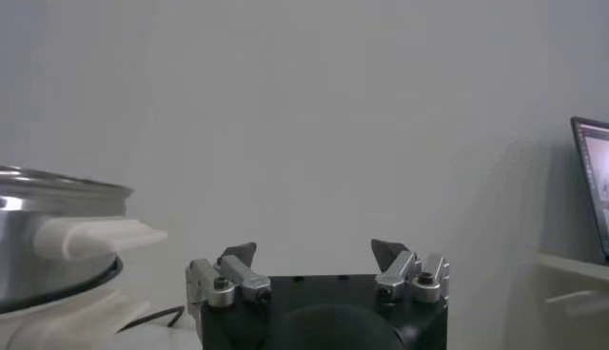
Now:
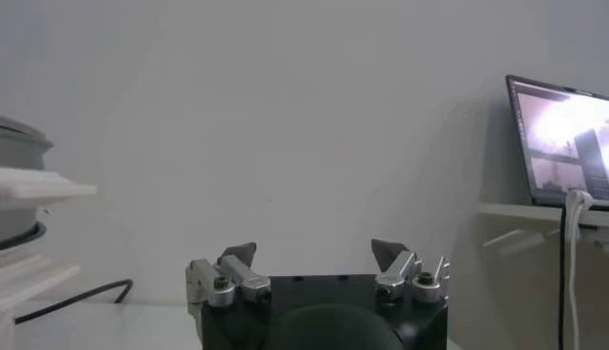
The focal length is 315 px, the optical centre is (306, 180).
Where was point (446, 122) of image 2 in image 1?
[502, 166]
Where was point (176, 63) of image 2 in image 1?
[237, 106]
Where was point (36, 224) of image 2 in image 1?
[115, 260]
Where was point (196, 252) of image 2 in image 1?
hidden
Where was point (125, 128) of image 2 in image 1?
[188, 164]
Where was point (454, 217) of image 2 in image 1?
[510, 267]
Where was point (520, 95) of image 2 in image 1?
[588, 139]
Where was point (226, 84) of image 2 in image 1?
[281, 125]
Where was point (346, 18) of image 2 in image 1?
[399, 63]
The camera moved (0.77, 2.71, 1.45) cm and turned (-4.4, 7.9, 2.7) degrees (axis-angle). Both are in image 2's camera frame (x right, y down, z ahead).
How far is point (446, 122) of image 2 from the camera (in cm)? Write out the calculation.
Match in image 1: (502, 166)
Lens distortion: small
Corrected for the turn = (502, 166) rotated by (4.4, -7.9, -2.7) degrees = (446, 136)
Shift in y = 136 − 122 = 14 px
Pixels from centre = 136 − 180 = -44 px
Depth = (focal length × move down − pixels from centre × move ahead) / shift = (315 × 2.71 − (-44) × 1.45) / 14 = (853.65 − (-63.8)) / 14 = 917.45 / 14 = 65.5 cm
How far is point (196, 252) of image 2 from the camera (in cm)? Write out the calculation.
Match in image 1: hidden, so can't triangulate
Depth by eye ≈ 52.6 cm
